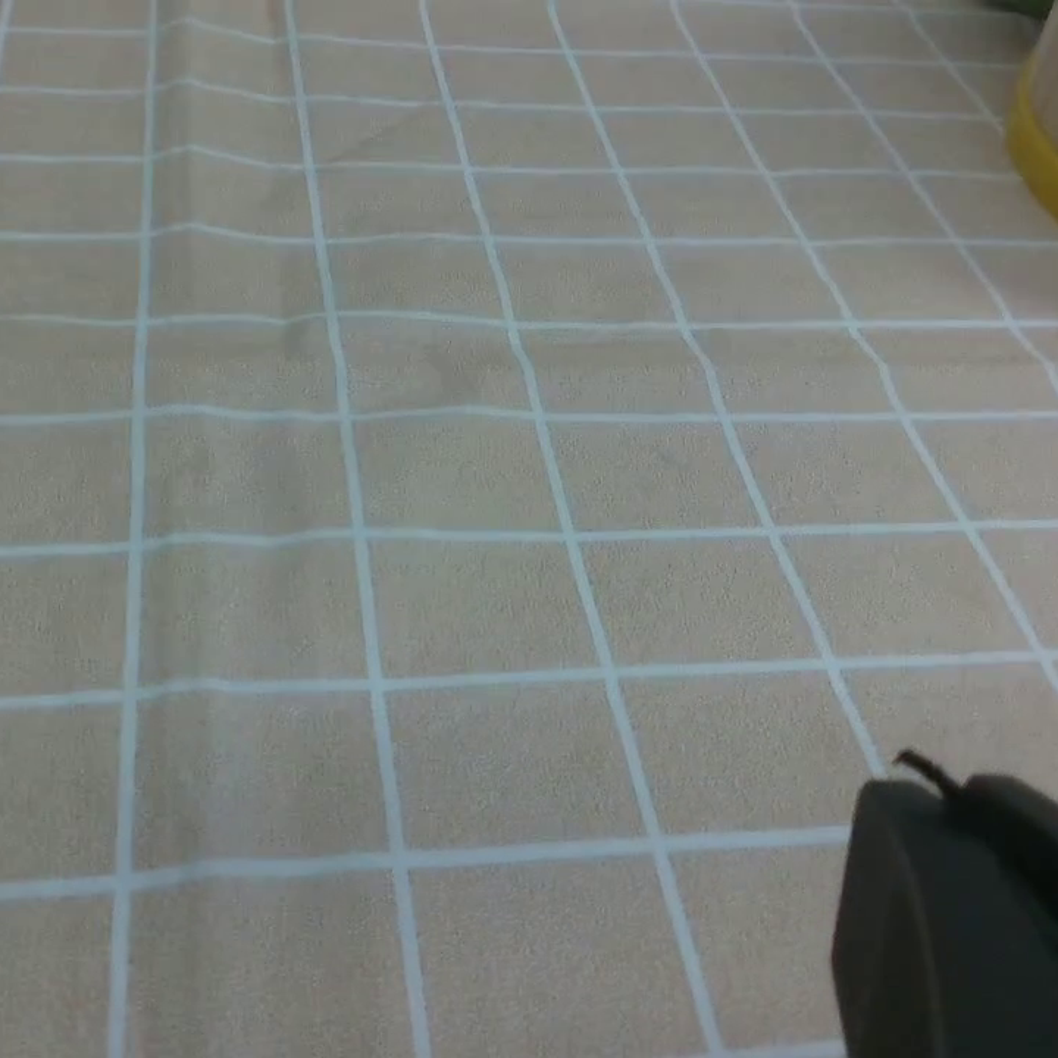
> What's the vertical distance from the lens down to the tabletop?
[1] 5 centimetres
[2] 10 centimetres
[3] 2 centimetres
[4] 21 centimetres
4
